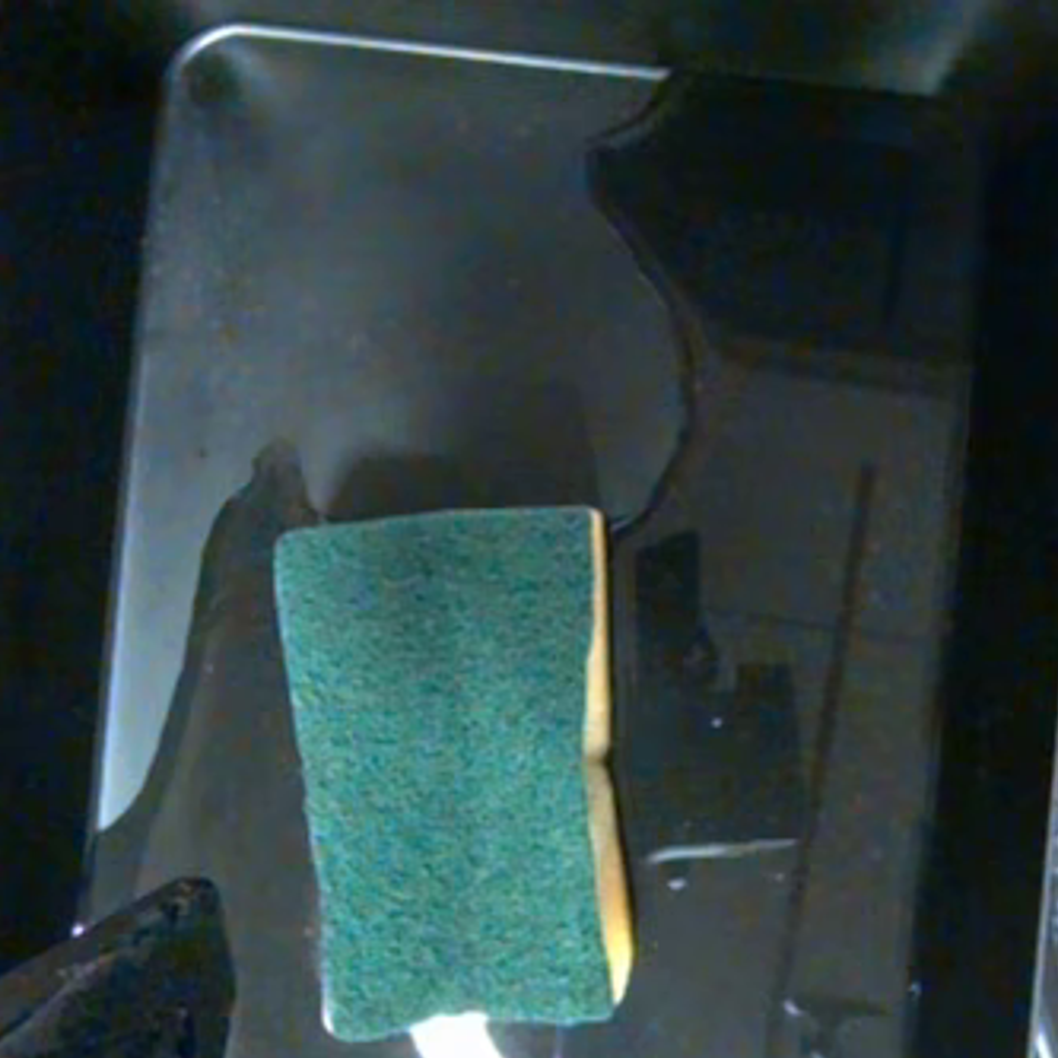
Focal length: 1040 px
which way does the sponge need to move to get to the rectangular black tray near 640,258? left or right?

right

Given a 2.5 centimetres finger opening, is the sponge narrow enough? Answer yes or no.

no

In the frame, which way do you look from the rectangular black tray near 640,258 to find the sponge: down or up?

down

